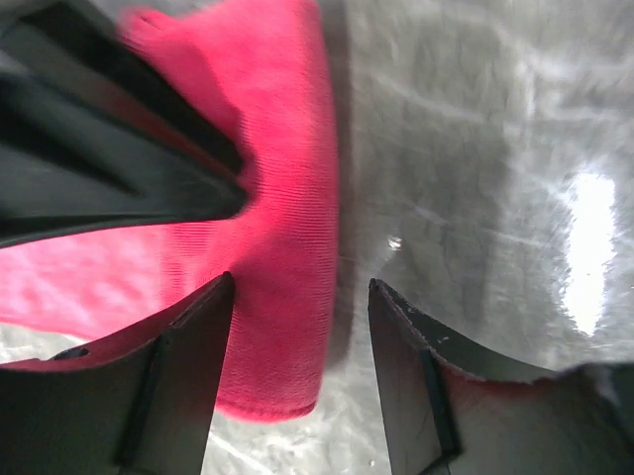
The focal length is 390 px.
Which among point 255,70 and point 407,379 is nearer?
point 407,379

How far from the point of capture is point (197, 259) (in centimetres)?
16.1

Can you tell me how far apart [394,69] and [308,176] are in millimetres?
49

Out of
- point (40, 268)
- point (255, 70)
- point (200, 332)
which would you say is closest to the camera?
point (200, 332)

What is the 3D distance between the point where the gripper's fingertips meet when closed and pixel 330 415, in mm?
74

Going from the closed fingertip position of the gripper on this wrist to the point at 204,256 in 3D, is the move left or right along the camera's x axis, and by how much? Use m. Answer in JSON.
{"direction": "left", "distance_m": 0.039}

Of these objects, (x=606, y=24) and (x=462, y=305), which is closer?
(x=606, y=24)

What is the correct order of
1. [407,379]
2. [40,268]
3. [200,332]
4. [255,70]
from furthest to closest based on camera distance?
[40,268] > [255,70] > [200,332] > [407,379]

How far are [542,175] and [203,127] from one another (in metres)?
0.118

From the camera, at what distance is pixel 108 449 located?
66mm

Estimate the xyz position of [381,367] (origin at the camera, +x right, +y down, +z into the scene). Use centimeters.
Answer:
(2.1, 4.0, 12.1)

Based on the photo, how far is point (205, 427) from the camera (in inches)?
4.55

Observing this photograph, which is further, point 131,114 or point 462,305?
point 462,305

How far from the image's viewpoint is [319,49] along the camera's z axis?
0.425ft

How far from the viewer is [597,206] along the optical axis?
0.121m

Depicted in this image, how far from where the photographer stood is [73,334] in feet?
0.810

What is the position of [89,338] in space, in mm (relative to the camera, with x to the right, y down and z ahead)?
(-140, 61, 237)

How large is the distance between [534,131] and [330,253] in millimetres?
78

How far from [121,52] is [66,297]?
17.0 cm

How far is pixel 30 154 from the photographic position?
0.093m

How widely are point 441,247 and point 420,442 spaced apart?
0.267 feet

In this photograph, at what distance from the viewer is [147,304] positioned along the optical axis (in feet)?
0.673

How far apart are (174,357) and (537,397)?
0.075m

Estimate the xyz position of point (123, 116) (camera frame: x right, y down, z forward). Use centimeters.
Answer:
(-4.9, -3.1, 9.8)

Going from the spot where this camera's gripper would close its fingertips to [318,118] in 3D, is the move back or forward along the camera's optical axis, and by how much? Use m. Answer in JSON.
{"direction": "back", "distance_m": 0.018}

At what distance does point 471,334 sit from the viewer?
5.76 inches

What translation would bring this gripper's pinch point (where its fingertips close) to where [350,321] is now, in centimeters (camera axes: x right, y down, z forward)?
(2.1, 1.7, 1.7)
